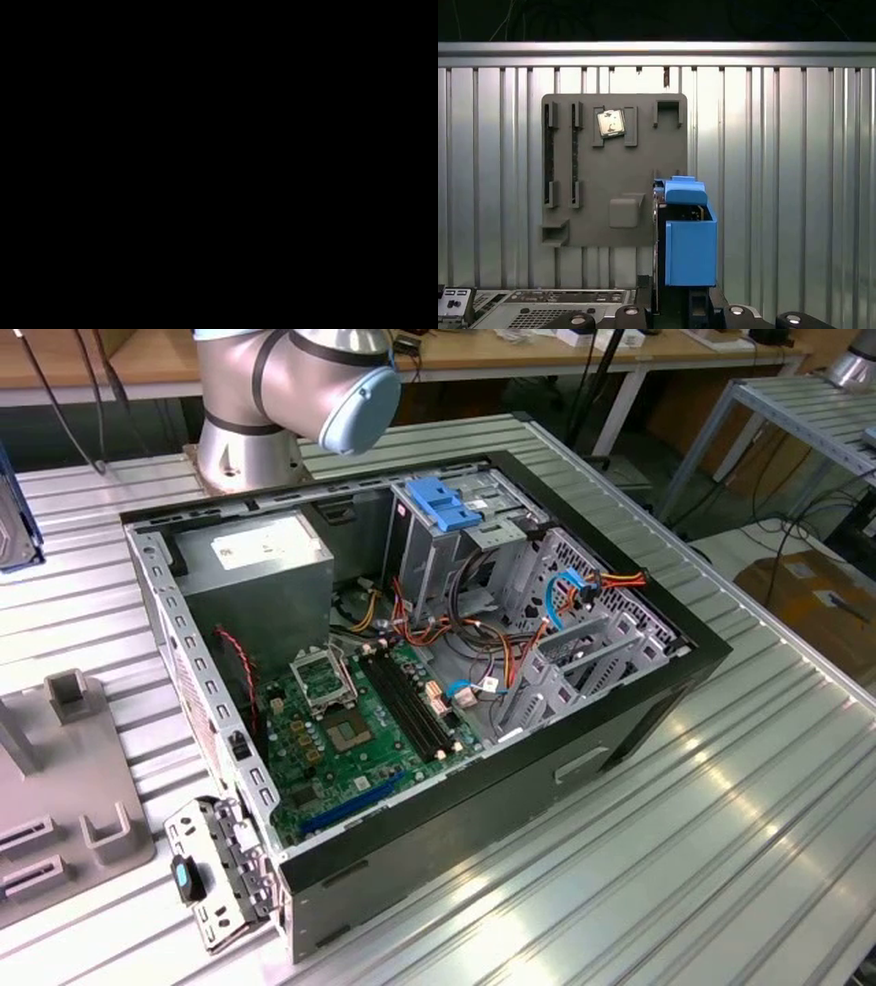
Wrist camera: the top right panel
Between point (797, 45) and point (527, 10), the one closer to the camera is point (797, 45).
The disk at (689, 238) appears at a camera distance of 0.117 meters.
From the lens, the grey fixture plate at (606, 170) is about 0.447 meters away.
Of the pair point (667, 275) and point (647, 130), the one farther out is point (647, 130).
By my estimate, point (539, 94) is 0.457 meters from the camera.
